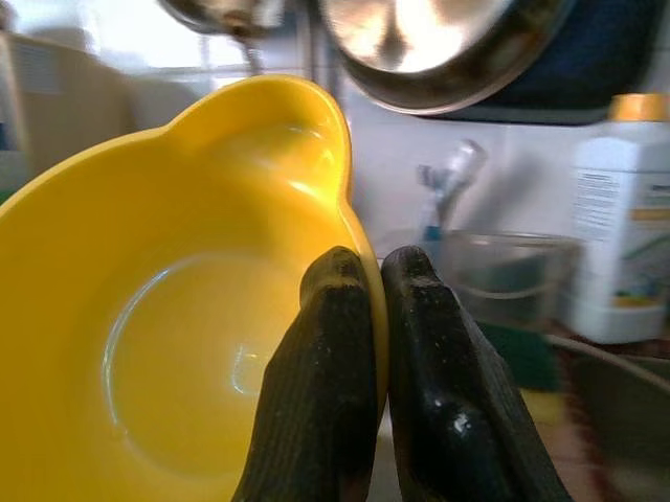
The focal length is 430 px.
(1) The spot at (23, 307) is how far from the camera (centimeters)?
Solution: 12.1 cm.
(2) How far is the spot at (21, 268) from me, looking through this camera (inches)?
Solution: 4.7 in.
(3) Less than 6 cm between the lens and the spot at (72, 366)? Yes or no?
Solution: No.
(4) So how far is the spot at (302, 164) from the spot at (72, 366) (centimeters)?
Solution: 9.6 cm.
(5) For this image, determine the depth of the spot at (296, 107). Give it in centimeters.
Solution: 12.5 cm.
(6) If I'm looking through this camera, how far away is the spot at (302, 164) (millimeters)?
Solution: 133 mm.
